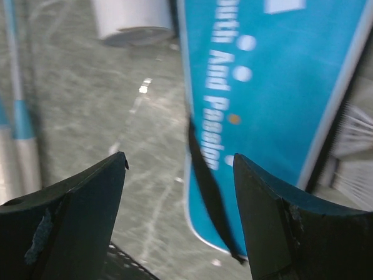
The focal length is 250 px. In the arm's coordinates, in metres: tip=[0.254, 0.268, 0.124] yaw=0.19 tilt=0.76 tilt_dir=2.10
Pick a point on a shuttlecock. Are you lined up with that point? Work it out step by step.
Shuttlecock: pixel (357, 136)
Spot straight below the gripper: (208, 135)
Offset right in the picture: about 0.128 m
Offset up in the picture: about 0.000 m
Picture right, in the arm's axes = (cos(yaw), sin(yaw)) = (cos(0.19), sin(0.19)) = (0.982, 0.189)
Picture up, in the arm's axes = (-sin(yaw), cos(yaw)) = (-0.189, 0.982)
Move = offset right * picture right + offset up * picture up = 0.128 * (0.982, 0.189) + 0.000 * (-0.189, 0.982) = (0.126, 0.024) m
Goal = tip + move = (0.254, 0.268) + (0.126, 0.024) = (0.380, 0.292) m
Length of the move = sqrt(0.126^2 + 0.024^2) = 0.128 m
Lined up (within 0.02 m)? 0.128 >= 0.02, so no
